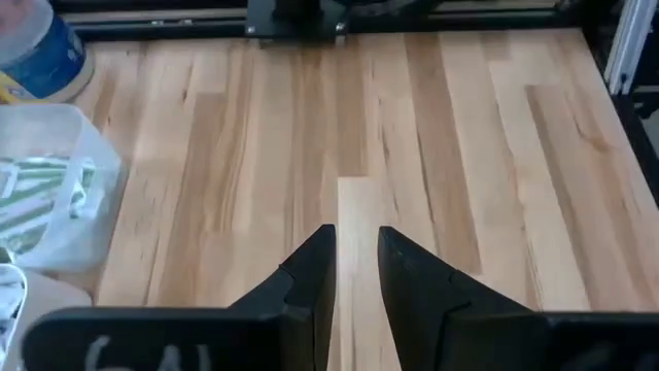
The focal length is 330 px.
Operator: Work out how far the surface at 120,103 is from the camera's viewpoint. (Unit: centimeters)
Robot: ~38.8 cm
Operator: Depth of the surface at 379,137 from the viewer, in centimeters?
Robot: ~36.5 cm
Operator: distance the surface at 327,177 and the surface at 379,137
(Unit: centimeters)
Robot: ~7.4 cm
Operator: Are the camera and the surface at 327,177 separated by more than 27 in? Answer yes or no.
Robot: no
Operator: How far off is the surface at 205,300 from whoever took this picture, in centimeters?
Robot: ~29.9 cm
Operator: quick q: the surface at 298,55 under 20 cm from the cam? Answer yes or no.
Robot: no
